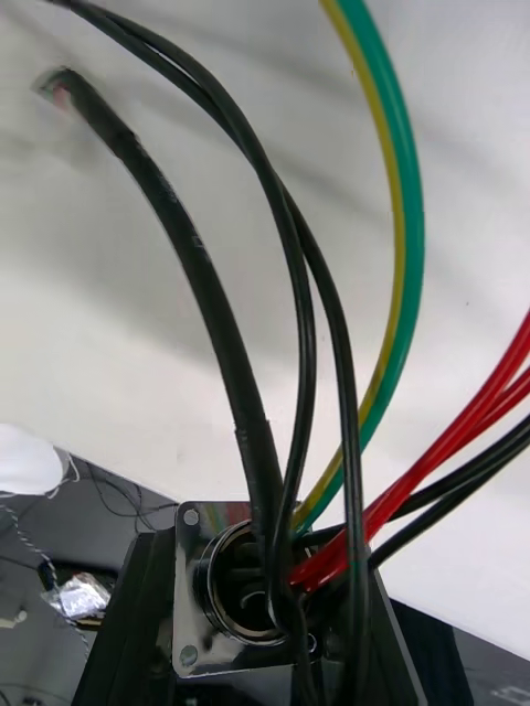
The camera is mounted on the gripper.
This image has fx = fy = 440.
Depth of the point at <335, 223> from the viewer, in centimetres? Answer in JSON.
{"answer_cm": 9.8}
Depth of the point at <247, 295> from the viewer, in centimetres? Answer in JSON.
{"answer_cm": 11.3}
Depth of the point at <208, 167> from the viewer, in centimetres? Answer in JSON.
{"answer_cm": 9.6}
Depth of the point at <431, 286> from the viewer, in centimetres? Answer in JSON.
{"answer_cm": 10.3}
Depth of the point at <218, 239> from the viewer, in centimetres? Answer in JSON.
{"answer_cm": 10.6}
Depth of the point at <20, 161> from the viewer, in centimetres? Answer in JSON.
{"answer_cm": 10.3}
